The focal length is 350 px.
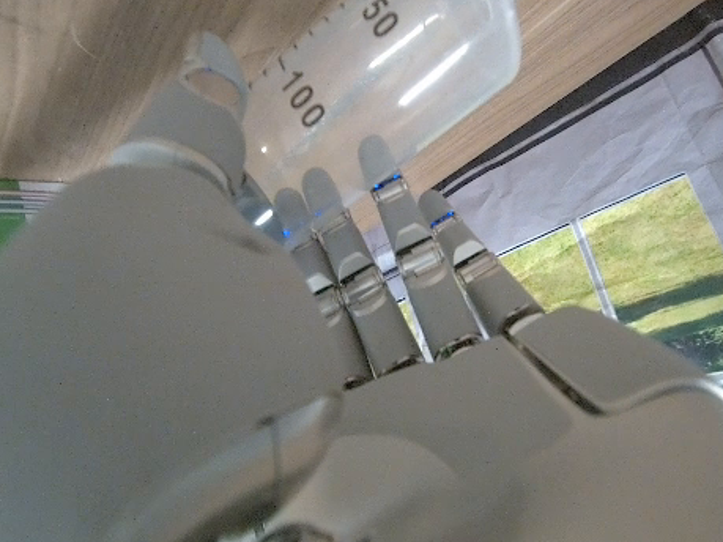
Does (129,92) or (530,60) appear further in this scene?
(530,60)

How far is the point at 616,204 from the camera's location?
38.7cm

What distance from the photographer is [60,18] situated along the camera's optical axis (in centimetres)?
18.8

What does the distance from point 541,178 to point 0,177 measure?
0.510m

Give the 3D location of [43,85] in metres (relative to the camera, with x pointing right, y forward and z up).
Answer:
(-0.172, 0.215, 0.092)

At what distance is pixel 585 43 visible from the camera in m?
0.338

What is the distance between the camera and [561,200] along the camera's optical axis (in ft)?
1.398

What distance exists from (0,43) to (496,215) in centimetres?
46.2

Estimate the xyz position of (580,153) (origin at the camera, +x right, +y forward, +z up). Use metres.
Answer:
(0.272, 0.416, 0.133)

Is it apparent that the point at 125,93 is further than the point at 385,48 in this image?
Yes

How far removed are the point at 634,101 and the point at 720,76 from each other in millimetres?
74

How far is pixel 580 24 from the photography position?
312 millimetres

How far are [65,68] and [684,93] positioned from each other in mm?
532

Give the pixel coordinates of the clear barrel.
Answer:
(372, 63)

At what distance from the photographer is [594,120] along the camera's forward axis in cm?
40.9

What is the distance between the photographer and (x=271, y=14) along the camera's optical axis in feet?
0.712

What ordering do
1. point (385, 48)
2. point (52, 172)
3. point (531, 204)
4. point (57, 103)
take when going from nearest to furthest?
point (385, 48), point (57, 103), point (52, 172), point (531, 204)

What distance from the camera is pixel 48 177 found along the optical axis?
0.275 metres
